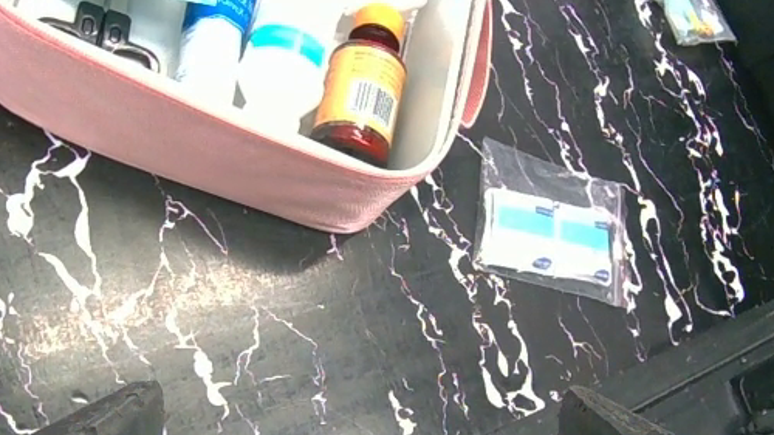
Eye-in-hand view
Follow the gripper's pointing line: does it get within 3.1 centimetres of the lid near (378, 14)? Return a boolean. False
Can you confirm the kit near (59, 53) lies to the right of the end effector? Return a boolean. False
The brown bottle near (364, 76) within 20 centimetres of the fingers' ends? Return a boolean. False
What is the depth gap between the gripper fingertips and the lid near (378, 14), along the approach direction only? 29.2 centimetres
